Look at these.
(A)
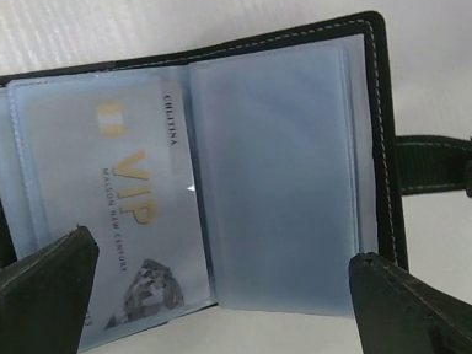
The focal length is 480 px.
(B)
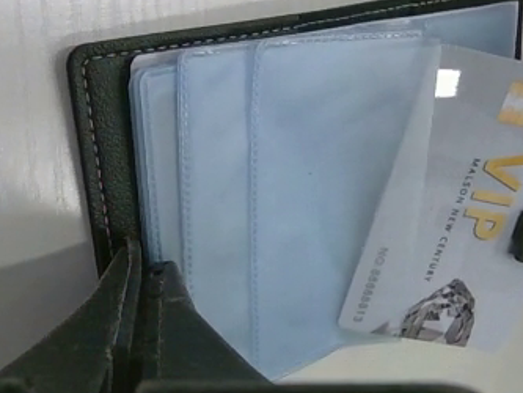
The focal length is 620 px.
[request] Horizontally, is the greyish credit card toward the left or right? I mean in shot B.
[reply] right
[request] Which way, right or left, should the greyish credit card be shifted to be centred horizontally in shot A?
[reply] right
